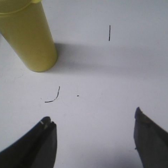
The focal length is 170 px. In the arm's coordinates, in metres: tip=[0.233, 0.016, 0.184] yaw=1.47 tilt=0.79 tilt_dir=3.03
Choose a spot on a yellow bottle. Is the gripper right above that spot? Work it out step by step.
Yellow bottle: pixel (25, 35)
Where the gripper would land: (95, 146)
Offset right in the picture ≈ -0.084 m
Offset up in the picture ≈ 0.125 m
Picture right, in the arm's axes = (cos(yaw), sin(yaw)) = (cos(1.47), sin(1.47)) = (0.101, 0.995)
Picture up, in the arm's axes = (-sin(yaw), cos(yaw)) = (-0.995, 0.101)
Move = offset right · picture right + offset up · picture up = -0.084 · (0.101, 0.995) + 0.125 · (-0.995, 0.101) = (-0.133, -0.071) m
New position = tip + move = (0.233, 0.016) + (-0.133, -0.071) = (0.100, -0.055) m
Distance to move = √((-0.133)² + (-0.071)²) = 0.151 m
Lined up (within 0.02 m)? 0.151 ≥ 0.02, so no
